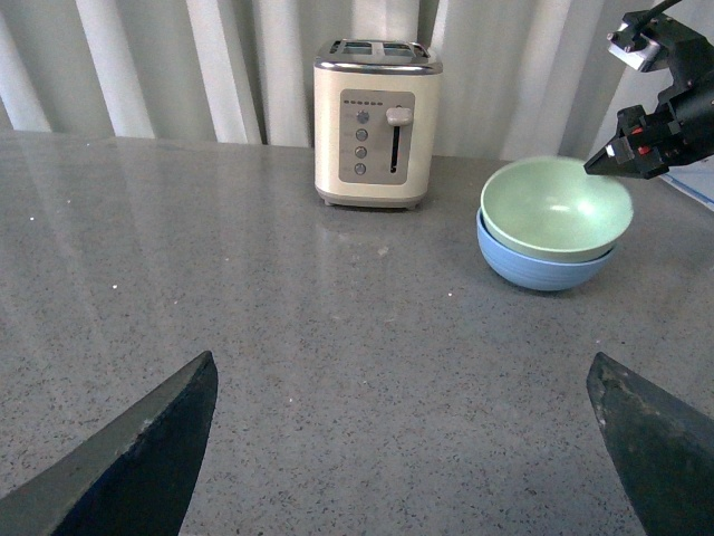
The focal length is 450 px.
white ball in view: No.
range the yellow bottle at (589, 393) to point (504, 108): Not visible.
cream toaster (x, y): (377, 123)
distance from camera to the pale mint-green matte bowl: 49.3 centimetres.
